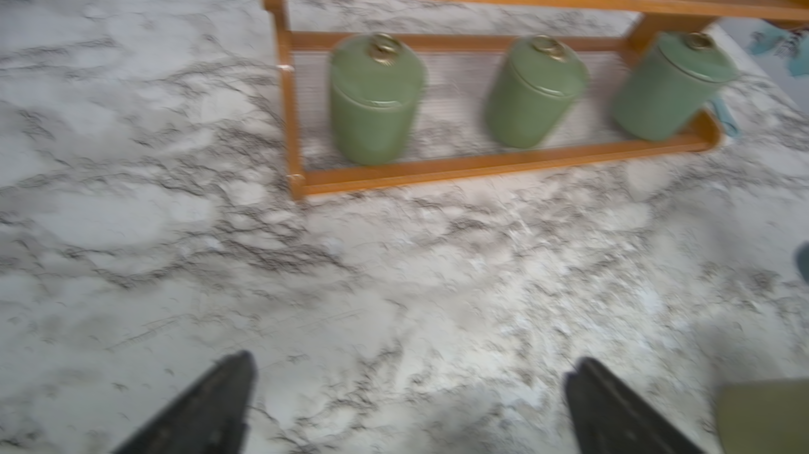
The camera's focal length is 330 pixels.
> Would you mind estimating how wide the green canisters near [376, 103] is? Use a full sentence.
Side to side, the width of the green canisters near [376, 103] is about 0.068 m.
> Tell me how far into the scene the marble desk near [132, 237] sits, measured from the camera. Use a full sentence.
The distance from the camera to the marble desk near [132, 237] comes out to 0.245 m.
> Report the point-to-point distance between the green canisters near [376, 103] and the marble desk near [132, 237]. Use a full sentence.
From the green canisters near [376, 103] to the marble desk near [132, 237] it is 0.201 m.
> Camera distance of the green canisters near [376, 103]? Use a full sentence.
The distance between the lens and the green canisters near [376, 103] is 0.234 m.
